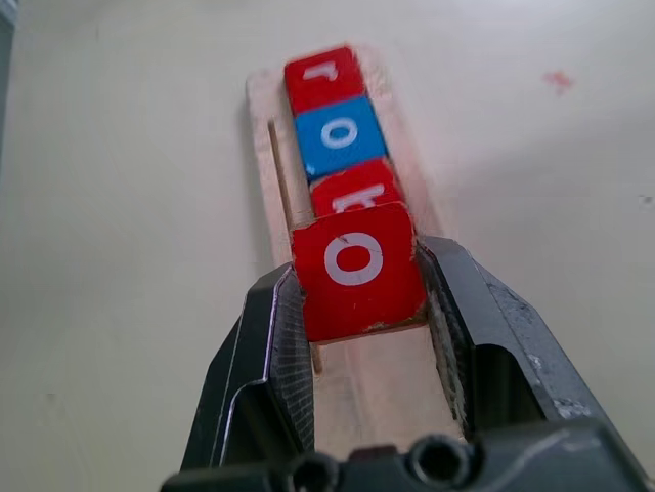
What is the depth value of point 285,265? No need to be exact. Don't use digits.
Ten centimetres.

Distance of point 592,93 from camera < 36 centimetres? Reply YES or NO.
YES.

In the actual world, point 285,265 is how far from point 220,30? No need to be exact. Don't use digits.
Sixteen centimetres.

Looking from the camera, how much further away is point 220,30 than point 464,426? No need to be exact. Don't use digits.
Thirteen centimetres.

Say the depth of point 492,15. No need to be exact. Don't use digits.
Nineteen centimetres.

Tell me how far into the scene point 421,24 sits, measured from the camera. No need to be exact. Don't use digits.
Nineteen centimetres.

